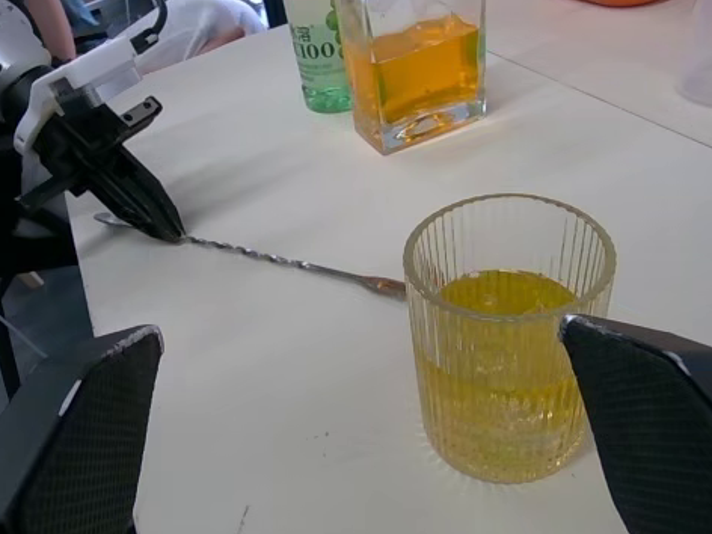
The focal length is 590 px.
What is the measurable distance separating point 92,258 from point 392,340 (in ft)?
0.73

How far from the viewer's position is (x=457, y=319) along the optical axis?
0.19 meters

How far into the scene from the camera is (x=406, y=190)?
0.41m

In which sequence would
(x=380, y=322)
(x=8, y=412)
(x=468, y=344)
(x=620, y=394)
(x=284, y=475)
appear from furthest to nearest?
(x=380, y=322)
(x=284, y=475)
(x=468, y=344)
(x=620, y=394)
(x=8, y=412)

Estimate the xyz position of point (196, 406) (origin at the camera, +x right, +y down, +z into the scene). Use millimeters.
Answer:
(-79, 69, 287)

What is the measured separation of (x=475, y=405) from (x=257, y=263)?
19.5 centimetres

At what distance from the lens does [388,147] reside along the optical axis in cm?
44.9

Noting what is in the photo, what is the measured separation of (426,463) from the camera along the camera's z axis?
251 millimetres

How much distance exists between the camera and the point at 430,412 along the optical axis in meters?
0.24

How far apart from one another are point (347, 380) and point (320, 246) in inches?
4.38

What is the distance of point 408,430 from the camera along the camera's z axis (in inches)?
10.41

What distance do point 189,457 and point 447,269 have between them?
0.14 meters

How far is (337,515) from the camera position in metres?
0.24

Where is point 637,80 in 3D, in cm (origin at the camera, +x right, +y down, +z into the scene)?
(21.8, -14.5, 48.8)

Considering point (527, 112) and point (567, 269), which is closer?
point (567, 269)

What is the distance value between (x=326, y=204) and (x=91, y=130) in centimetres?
16.0

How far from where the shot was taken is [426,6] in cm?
41.3

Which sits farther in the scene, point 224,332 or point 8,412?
point 224,332

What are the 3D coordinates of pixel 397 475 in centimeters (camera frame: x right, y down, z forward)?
(1.7, 8.8, 24.7)

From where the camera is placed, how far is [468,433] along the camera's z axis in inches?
8.99

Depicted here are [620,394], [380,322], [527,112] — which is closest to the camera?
[620,394]

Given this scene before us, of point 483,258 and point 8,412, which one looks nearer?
point 8,412

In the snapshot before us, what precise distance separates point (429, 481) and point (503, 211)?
0.11 metres
